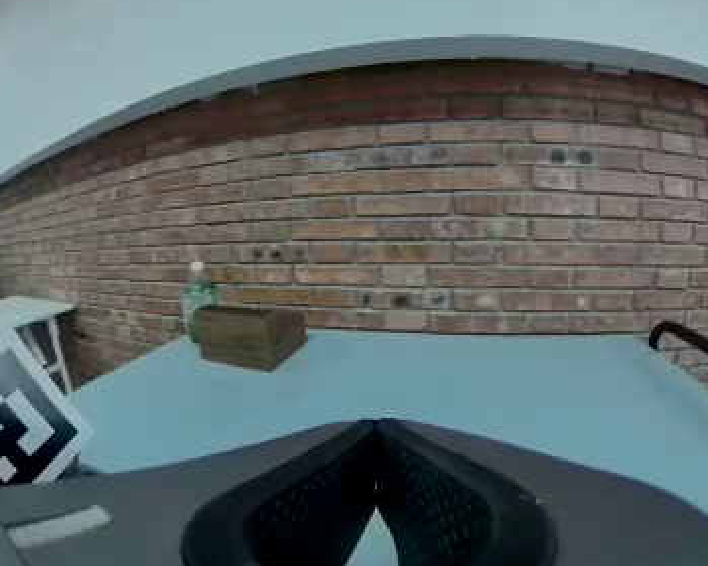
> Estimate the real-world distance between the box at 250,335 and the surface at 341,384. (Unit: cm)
Straight line: 20.2 centimetres.
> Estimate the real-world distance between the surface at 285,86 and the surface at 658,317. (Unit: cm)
Straight line: 117.3 centimetres.
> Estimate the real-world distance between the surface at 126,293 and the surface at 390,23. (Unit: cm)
Straight line: 121.7 centimetres.
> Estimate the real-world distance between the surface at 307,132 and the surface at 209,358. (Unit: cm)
Straight line: 59.2 centimetres.
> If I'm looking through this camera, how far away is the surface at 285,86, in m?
It's about 0.725 metres away.
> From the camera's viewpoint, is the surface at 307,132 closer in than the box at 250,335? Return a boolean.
False
